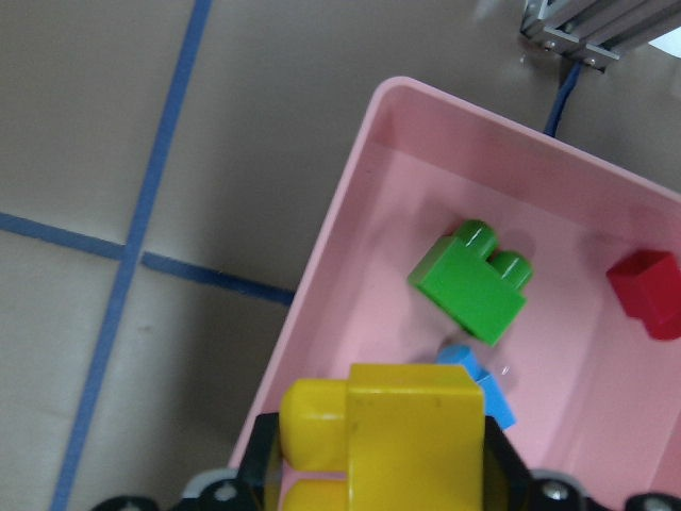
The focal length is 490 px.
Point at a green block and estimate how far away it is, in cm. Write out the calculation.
Location: (474, 285)
Opposite edges: (435, 243), (518, 313)
Span in pixels = √((518 − 435)² + (313 − 243)²) = 109 px
Physical span ≈ 6.2 cm
Depth = focal length × physical span ÷ span in pixels = 490 × 6.2 ÷ 109 = 27.9 cm
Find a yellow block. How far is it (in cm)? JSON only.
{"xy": [396, 441], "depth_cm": 13.8}
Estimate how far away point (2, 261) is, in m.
0.262
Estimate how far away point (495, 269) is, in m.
0.284
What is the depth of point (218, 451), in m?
0.288
